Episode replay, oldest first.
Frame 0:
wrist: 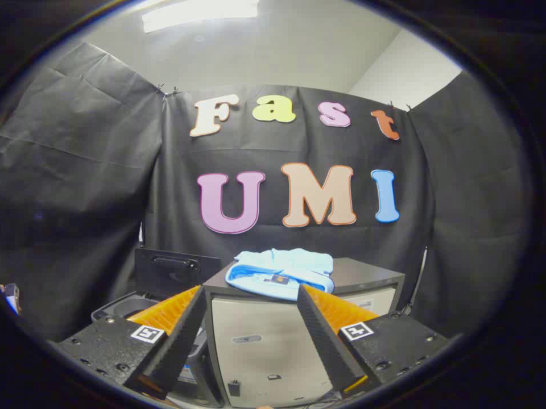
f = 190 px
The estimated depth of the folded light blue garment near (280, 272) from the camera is 30.4 centimetres.
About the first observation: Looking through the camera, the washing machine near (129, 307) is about 38.0 centimetres away.
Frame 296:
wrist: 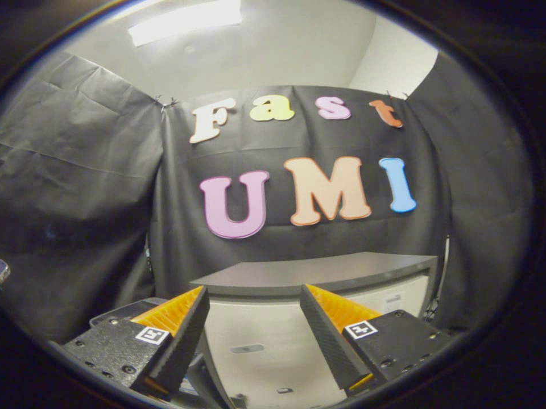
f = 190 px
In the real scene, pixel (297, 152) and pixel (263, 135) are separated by 14.5 centimetres, point to point.
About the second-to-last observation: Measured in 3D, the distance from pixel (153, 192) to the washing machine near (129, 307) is 59.5 centimetres.
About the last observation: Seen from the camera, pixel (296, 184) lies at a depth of 60.5 centimetres.
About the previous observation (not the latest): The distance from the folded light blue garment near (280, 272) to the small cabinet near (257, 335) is 14.8 centimetres.
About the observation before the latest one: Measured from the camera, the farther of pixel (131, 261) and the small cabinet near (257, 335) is pixel (131, 261).
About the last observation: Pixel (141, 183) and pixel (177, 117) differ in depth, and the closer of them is pixel (141, 183).
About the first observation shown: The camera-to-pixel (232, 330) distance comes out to 25.6 centimetres.
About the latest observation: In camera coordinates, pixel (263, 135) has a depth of 64.5 centimetres.
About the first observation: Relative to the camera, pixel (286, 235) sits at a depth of 74.6 centimetres.
